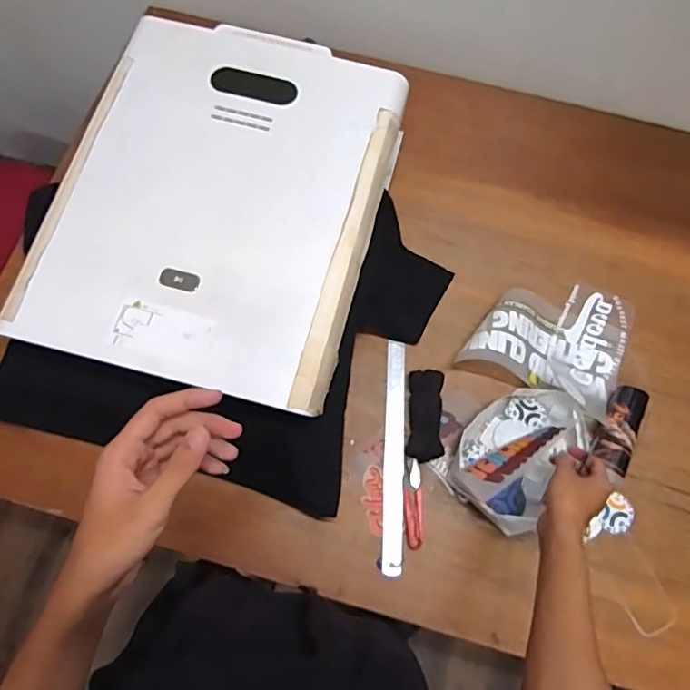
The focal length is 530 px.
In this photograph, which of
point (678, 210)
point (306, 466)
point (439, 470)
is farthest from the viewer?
point (678, 210)

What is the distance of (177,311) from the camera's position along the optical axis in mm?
641

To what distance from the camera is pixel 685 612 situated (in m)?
0.71

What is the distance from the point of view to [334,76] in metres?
0.74

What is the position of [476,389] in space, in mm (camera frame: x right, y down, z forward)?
(196, 66, 793)

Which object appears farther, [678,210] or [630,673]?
[678,210]

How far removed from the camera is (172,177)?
68.1 cm

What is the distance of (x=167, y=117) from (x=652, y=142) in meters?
0.83

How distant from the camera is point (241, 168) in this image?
698 millimetres

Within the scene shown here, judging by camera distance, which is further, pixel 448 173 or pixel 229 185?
pixel 448 173

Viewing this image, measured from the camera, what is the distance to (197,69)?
2.420 ft

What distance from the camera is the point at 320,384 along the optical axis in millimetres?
634

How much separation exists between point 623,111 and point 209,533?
1.01 m

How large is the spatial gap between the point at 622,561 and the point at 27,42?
194.5 cm

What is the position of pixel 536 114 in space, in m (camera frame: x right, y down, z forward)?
(0.356, -0.429, 0.988)

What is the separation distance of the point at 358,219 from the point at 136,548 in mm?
477

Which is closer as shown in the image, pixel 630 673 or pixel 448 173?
pixel 630 673

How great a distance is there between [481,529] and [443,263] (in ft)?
1.34

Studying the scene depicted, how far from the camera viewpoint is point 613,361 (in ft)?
2.67

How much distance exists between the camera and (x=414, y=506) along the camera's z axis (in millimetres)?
737

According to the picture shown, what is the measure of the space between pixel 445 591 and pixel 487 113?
2.659ft

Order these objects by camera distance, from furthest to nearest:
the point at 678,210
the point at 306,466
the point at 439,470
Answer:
the point at 678,210, the point at 439,470, the point at 306,466

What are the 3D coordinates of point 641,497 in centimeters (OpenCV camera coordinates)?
(42.1, 21.6, 75.2)
